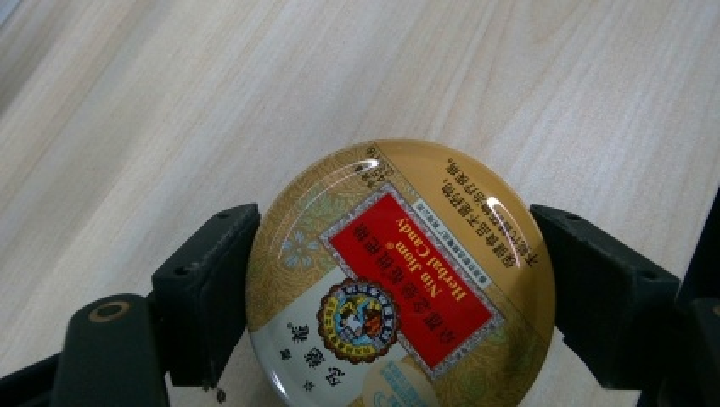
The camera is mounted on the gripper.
How far does the tin located at <399, 280> lie from the point of view of this shot? Round it.
Measured from the camera, the tin located at <399, 280> is 7 centimetres away.

How far does point <457, 284> lie from the point of view of this shot? Round it.
Measured from the camera, point <457, 284> is 7 centimetres away.

How far does point <377, 160> lie from the point of view of this shot? Round it.
Measured from the camera, point <377, 160> is 8 centimetres away.

How far does the bench located at <211, 102> lie from the point of view of this shot? Round it.
Measured from the camera, the bench located at <211, 102> is 12 centimetres away.

How far does point <685, 83> lie from the point of view of this shot? Round it.
Measured from the camera, point <685, 83> is 12 centimetres away.

How far does point <566, 173> lie from the point of view of this shot? Round it.
Measured from the camera, point <566, 173> is 11 centimetres away.

How far is point <574, 121> from me, looking through this camera? Round it.
In camera coordinates, point <574, 121> has a depth of 12 centimetres.

